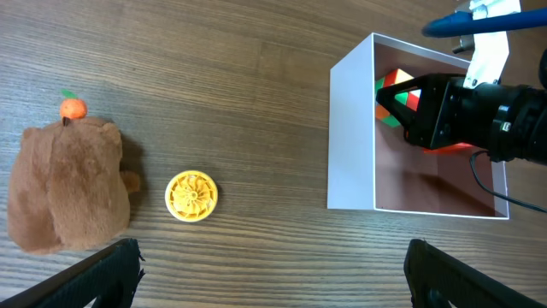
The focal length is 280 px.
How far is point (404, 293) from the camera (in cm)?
36.4
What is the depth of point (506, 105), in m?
0.219
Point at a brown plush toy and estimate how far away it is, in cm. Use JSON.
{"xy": [69, 188], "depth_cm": 19.7}
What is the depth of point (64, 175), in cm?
19.7
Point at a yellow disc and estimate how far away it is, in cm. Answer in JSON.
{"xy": [192, 196], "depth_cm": 27.4}
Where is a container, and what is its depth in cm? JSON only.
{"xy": [350, 138], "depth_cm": 31.8}
